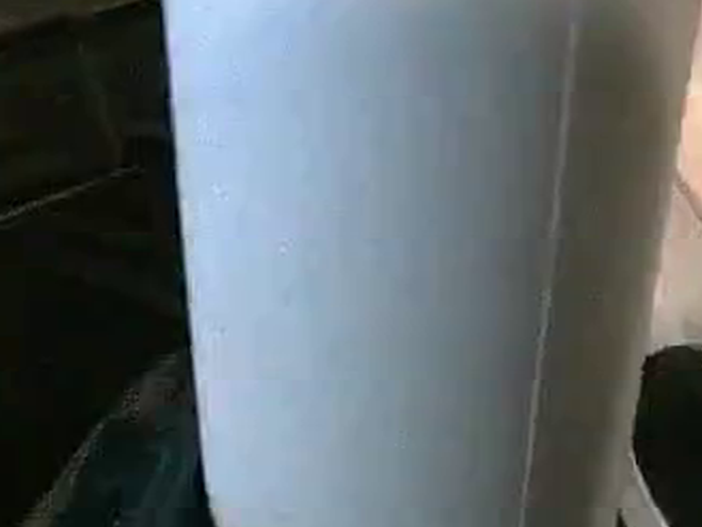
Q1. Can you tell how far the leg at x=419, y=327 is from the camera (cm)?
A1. 5.8 centimetres

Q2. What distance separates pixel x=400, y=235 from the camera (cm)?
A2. 5.6 centimetres

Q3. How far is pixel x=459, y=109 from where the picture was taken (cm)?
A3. 5.4 centimetres

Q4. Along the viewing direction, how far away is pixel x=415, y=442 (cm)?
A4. 6.1 centimetres

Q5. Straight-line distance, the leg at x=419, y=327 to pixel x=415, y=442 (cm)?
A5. 0.9 centimetres

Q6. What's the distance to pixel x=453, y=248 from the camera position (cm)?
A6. 5.7 centimetres

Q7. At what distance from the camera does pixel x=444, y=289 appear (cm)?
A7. 5.7 centimetres

